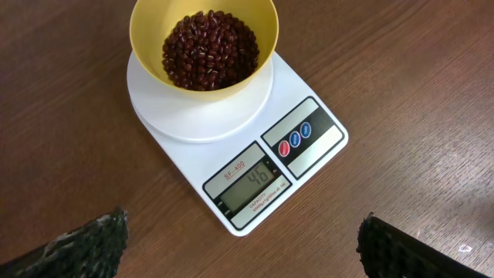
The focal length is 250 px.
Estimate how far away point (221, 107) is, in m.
0.236
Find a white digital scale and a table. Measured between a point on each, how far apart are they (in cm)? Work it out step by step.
White digital scale: pixel (193, 123), depth ≈ 23.3 cm
Table: pixel (417, 77), depth ≈ 28.5 cm
Gap in the image plane ≈ 25.2 cm
Depth gap = 28.5 − 23.3 = 5.2 cm
Distance = √(gap in the image plane² + depth gap²) = √(25.2² + 5.2²) = 25.7 cm
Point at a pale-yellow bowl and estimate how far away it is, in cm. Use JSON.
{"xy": [147, 46], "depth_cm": 21.7}
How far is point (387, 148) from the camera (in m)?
0.266
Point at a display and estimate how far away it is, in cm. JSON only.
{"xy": [258, 179], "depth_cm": 23.9}
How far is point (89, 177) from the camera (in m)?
0.256
